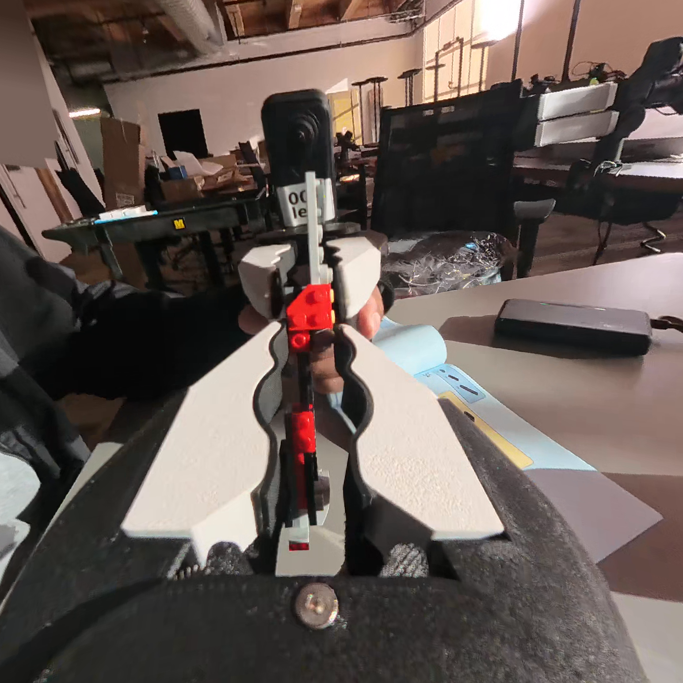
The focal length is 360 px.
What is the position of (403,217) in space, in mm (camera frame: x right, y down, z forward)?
(221, -446, 1340)

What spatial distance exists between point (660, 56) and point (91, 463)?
4.656 feet

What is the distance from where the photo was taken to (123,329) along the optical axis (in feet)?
1.141

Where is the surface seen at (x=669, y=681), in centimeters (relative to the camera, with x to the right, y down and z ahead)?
(14.0, 14.6, 15.5)

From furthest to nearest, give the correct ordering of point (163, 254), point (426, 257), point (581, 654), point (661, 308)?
1. point (163, 254)
2. point (426, 257)
3. point (661, 308)
4. point (581, 654)

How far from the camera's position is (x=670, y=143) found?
109.2 cm

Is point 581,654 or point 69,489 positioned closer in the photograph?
point 581,654

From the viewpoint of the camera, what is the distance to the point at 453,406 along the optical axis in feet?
0.312

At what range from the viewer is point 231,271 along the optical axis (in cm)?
351.2

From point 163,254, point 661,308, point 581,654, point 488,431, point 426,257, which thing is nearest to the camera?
point 581,654

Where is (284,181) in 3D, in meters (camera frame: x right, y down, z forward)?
(-0.041, -0.112, 0.255)

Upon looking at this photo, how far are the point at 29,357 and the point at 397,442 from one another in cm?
37.0

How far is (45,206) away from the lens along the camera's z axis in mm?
4807

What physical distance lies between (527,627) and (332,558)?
190 mm

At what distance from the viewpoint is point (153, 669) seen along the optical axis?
0.040 meters

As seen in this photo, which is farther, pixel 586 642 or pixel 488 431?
pixel 488 431

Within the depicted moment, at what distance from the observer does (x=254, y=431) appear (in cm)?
8.2

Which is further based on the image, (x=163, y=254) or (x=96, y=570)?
(x=163, y=254)

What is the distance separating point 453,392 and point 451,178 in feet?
3.662

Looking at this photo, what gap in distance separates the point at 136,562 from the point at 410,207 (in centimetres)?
139.6

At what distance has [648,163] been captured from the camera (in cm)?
109.0

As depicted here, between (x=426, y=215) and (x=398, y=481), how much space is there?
134.2 centimetres

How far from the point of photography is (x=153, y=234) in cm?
164.4
